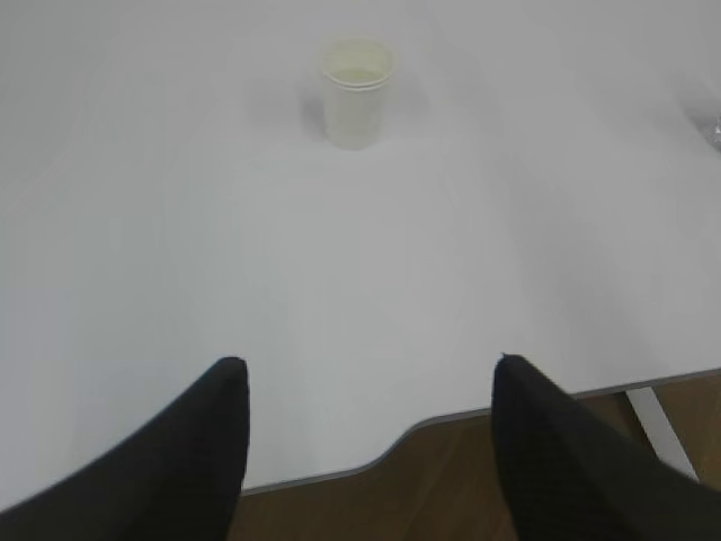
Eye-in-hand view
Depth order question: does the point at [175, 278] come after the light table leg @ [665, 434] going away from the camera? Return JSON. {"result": false}
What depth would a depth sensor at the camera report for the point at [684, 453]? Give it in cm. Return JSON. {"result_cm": 102.5}
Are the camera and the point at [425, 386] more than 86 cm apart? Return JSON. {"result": false}
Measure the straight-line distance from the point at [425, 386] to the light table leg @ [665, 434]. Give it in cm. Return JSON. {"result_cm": 89.0}
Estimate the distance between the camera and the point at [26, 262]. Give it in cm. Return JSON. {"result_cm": 41.4}
